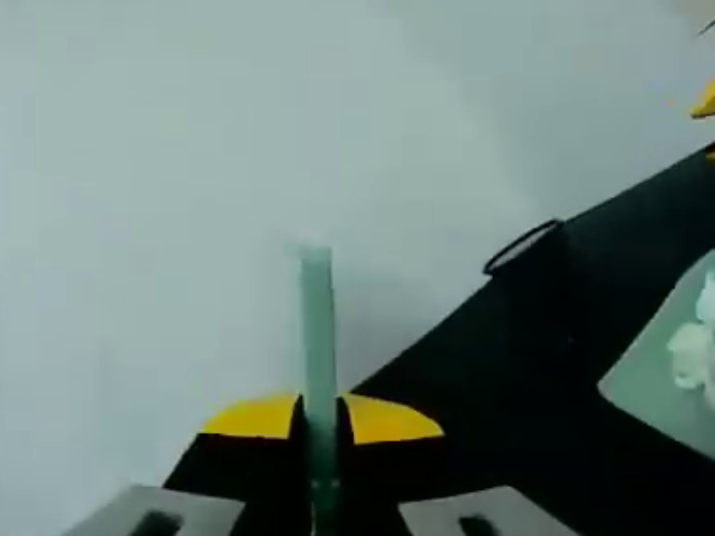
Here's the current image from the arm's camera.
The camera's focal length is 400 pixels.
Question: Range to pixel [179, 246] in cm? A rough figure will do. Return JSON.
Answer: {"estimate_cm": 58}

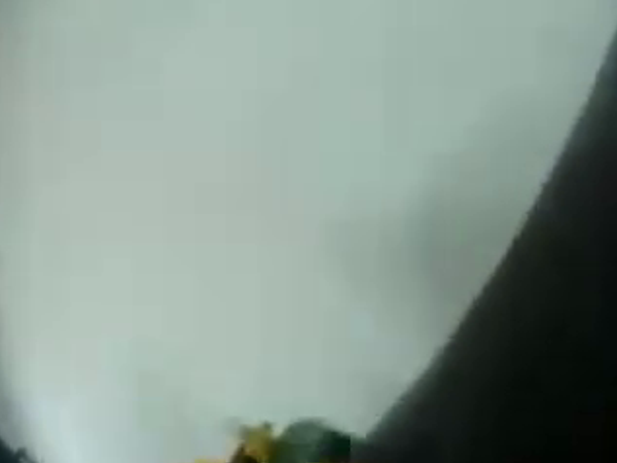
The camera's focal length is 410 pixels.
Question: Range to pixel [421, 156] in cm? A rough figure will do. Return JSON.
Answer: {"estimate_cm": 54}

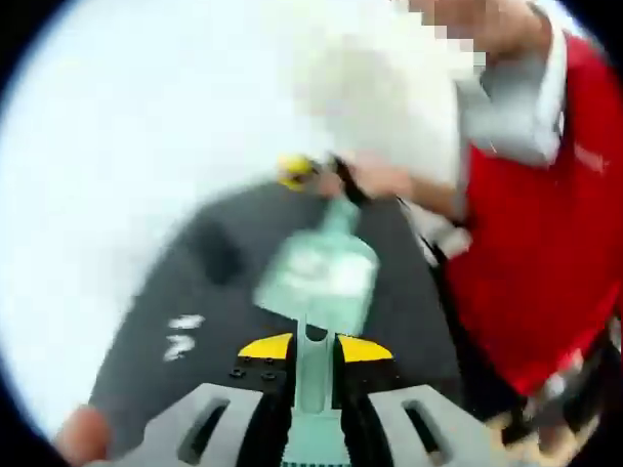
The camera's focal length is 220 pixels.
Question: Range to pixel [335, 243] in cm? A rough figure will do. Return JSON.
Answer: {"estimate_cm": 32}

